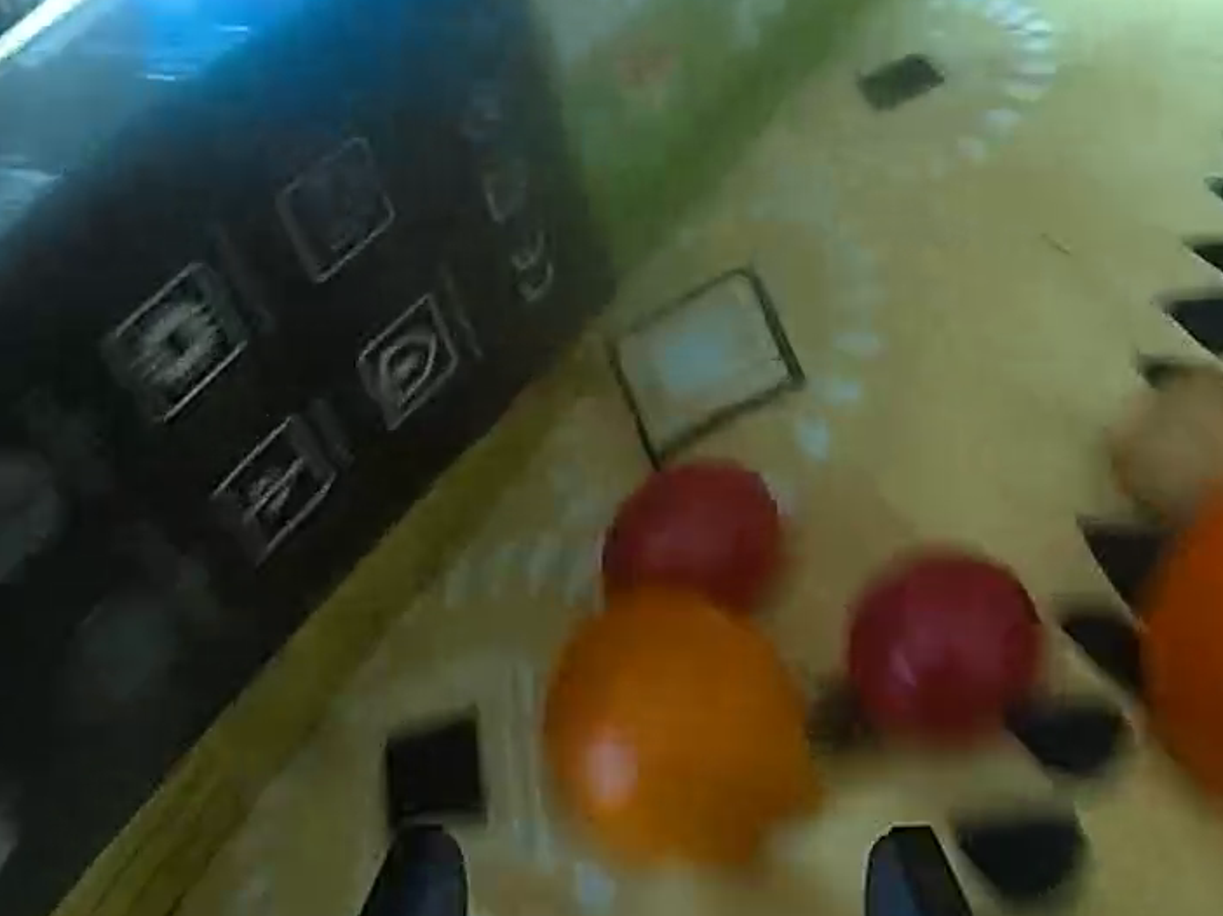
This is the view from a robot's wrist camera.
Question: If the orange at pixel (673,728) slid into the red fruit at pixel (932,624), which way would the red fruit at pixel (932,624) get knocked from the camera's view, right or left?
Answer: right

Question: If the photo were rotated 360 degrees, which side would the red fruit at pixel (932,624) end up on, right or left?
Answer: right

